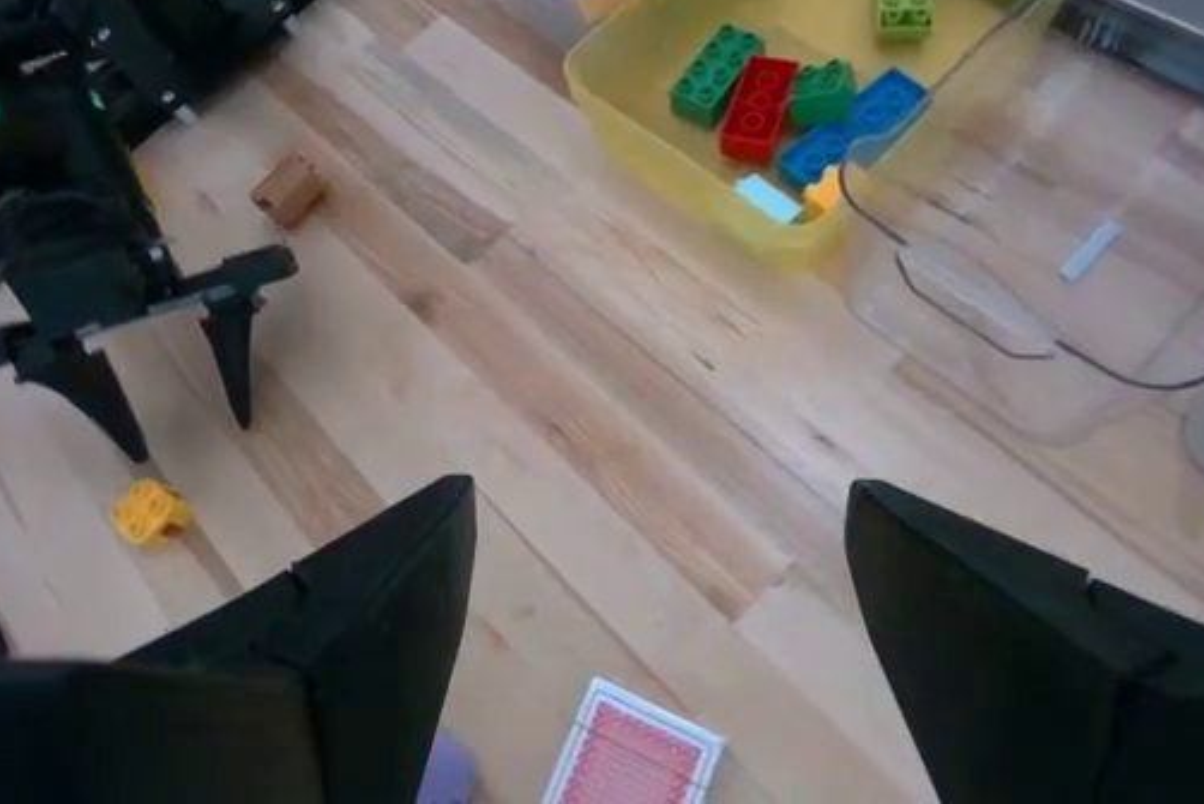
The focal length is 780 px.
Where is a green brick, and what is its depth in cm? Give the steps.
Pixel: (703, 87)
Endpoints: (687, 118), (741, 30)
Apparent size = √((741 − 687)² + (118 − 30)²) = 103 px
Actual size ≈ 6.8 cm
Depth = focal length × actual size ÷ apparent size = 780 × 6.8 ÷ 103 = 51.5 cm
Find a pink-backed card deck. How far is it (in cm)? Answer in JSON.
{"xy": [641, 754], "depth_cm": 36.5}
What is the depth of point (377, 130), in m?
0.555
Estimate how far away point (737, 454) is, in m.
0.416
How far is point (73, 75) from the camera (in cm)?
40.3
